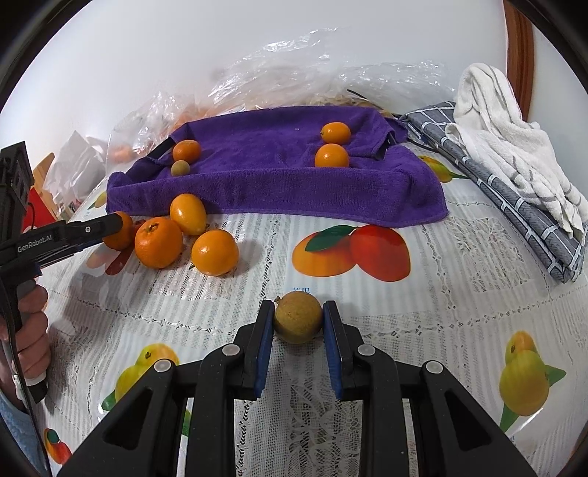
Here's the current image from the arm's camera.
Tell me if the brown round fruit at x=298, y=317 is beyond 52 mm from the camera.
Yes
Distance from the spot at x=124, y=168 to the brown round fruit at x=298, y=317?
About 467 mm
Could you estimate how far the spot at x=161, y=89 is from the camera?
About 353 mm
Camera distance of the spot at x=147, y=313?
About 135 mm
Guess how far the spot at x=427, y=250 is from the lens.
About 149 mm
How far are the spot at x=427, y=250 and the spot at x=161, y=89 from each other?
About 594 mm
